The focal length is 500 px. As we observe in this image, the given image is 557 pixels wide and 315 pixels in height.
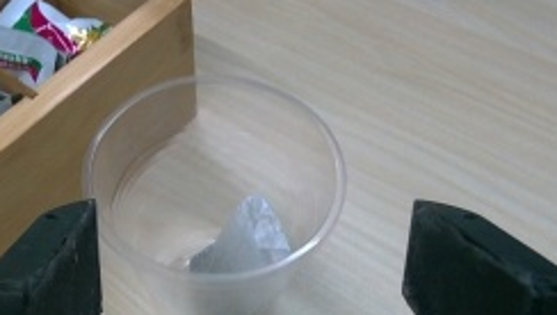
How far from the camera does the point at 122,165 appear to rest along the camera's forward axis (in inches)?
5.96

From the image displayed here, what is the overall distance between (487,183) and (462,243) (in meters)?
0.193

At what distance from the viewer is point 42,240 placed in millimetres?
76

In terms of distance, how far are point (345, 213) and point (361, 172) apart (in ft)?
0.087

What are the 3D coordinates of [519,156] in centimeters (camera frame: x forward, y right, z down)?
(27.6, 12.3, 0.0)

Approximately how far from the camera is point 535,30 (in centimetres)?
34.3

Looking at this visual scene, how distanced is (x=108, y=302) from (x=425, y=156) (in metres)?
0.173

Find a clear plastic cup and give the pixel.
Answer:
[220, 224]

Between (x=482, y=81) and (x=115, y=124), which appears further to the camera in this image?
(x=482, y=81)

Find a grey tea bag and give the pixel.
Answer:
(243, 245)

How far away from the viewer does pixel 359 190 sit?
0.252 metres

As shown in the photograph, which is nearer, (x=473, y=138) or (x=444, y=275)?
(x=444, y=275)

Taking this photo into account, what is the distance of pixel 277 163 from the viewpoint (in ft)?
0.576

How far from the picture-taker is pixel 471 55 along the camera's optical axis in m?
0.322

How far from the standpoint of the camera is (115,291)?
204 mm

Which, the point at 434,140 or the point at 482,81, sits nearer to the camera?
the point at 434,140

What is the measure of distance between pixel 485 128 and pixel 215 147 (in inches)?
6.69

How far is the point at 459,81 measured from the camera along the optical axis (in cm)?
30.7

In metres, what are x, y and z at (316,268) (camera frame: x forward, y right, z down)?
(0.223, 0.016, 0.050)
